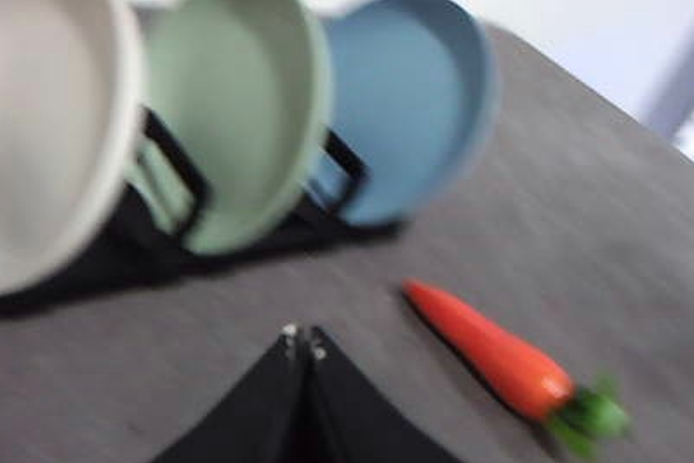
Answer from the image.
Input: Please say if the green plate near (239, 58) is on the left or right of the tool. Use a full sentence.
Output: In this image, the green plate sits on the gripper's left.
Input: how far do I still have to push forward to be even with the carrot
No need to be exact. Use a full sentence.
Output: The axial distance from the jaws to the carrot is 307 millimeters.
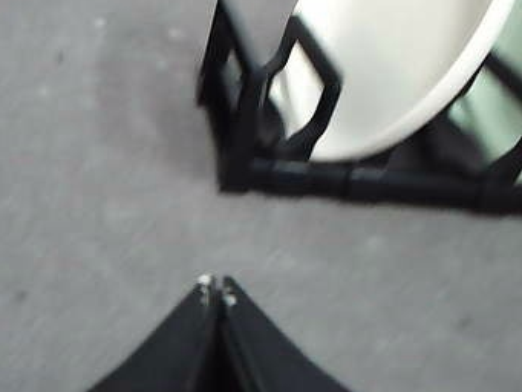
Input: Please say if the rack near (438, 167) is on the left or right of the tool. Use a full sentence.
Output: In this image, the rack near (438, 167) sits on the gripper's right.
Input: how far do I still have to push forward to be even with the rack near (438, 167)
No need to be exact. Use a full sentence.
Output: The axial distance from the jaws to the rack near (438, 167) is 319 millimeters.
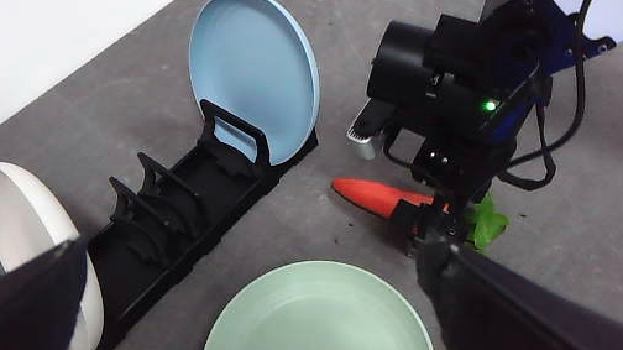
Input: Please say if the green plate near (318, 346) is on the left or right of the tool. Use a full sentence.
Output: In this image, the green plate sits on the gripper's right.
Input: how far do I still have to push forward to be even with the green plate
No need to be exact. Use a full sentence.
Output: The axial distance from the jaws to the green plate is 290 millimeters.
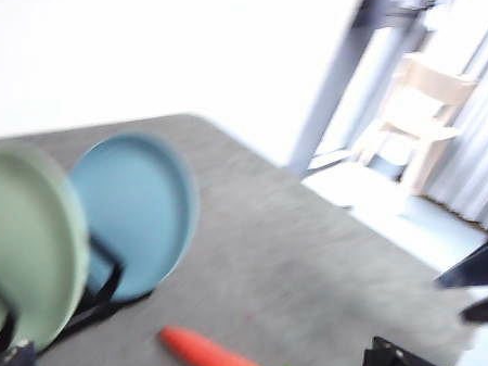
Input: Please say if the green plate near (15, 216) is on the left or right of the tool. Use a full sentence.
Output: In this image, the green plate sits on the gripper's left.
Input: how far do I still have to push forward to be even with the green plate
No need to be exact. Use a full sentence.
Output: The axial distance from the jaws to the green plate is 378 millimeters.
